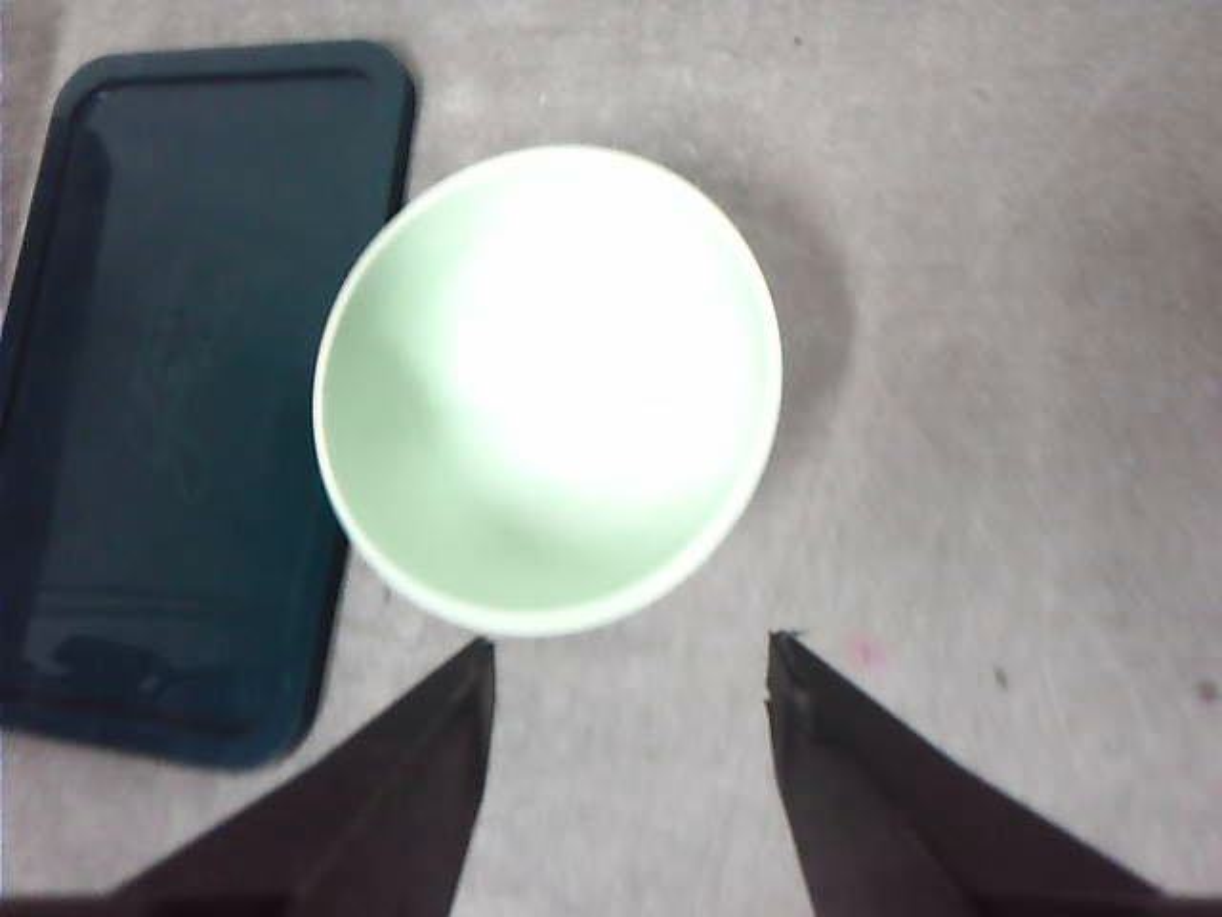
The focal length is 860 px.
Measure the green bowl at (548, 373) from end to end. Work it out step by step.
Physical size ~ 14.2 cm
Opposite edges: (547, 148), (547, 633)
Size in pixels = 633 - 148 = 485 px
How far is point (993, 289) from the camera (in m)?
0.272
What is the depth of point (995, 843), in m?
0.073
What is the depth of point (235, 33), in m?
0.356
